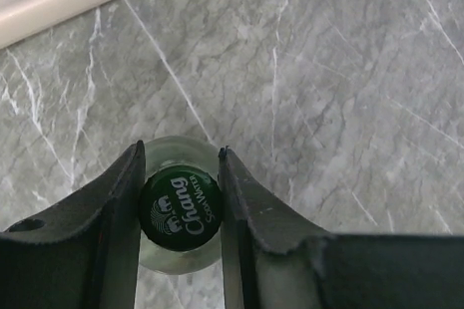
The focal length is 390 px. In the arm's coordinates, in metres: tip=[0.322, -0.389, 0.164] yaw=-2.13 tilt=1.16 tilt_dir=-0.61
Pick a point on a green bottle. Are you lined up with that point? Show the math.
Green bottle: at (181, 196)
Going straight down, the gripper lands at: (173, 187)
Gap right in the picture ≈ -0.003 m
Gap up in the picture ≈ -0.017 m
Picture right, in the arm's axes = (cos(yaw), sin(yaw)) = (cos(-2.13), sin(-2.13)) = (-0.531, -0.848)
Picture up, in the arm's axes = (-sin(yaw), cos(yaw)) = (0.848, -0.531)
Move = gap right · picture right + gap up · picture up = -0.003 · (-0.531, -0.848) + (-0.017) · (0.848, -0.531) = (-0.013, 0.012) m
Target = tip + move = (0.322, -0.389) + (-0.013, 0.012) = (0.309, -0.377) m
Distance to move = √((-0.013)² + 0.012²) = 0.018 m
Lined up (within 0.02 m)? 0.018 < 0.02, so yes
